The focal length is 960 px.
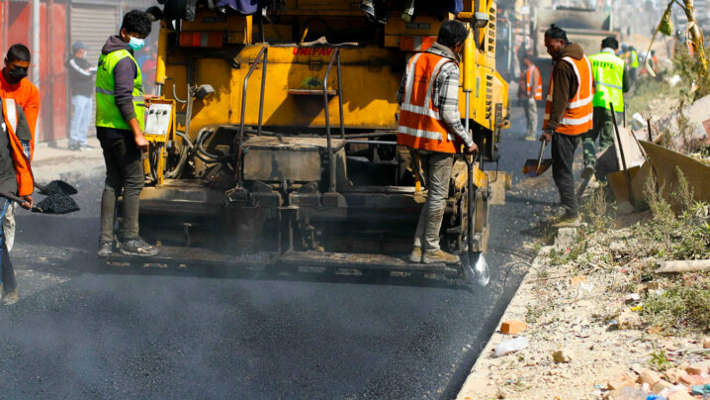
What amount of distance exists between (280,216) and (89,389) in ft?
7.24

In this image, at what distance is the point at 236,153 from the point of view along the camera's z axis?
6905 mm

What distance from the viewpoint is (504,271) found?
7155 millimetres

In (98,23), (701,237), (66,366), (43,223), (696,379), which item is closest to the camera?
(696,379)

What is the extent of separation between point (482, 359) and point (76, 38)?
14.7 meters

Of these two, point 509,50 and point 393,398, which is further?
point 509,50

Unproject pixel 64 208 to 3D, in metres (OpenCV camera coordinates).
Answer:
(-1.95, 0.06, 6.44)

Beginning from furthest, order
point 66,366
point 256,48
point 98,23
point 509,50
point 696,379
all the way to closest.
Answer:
point 509,50 > point 98,23 > point 256,48 > point 66,366 > point 696,379

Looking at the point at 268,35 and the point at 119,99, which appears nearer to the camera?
the point at 119,99

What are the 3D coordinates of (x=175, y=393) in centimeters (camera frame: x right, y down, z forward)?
(-83, 89, 446)

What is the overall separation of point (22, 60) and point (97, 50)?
42.5 ft

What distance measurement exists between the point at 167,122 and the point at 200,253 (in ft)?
3.32

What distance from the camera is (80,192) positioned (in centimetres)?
1118

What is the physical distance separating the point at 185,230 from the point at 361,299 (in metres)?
1.40

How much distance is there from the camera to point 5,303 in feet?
19.7

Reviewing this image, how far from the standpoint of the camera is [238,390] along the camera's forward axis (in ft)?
14.8

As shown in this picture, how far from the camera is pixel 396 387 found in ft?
15.3

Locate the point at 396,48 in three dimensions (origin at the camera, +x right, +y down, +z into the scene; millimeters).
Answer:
(300, -1112, 7029)

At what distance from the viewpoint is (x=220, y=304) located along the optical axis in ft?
19.9

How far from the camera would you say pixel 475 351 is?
5290mm

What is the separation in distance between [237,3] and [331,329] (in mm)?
2608

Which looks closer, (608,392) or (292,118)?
(608,392)

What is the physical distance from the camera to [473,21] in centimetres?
708
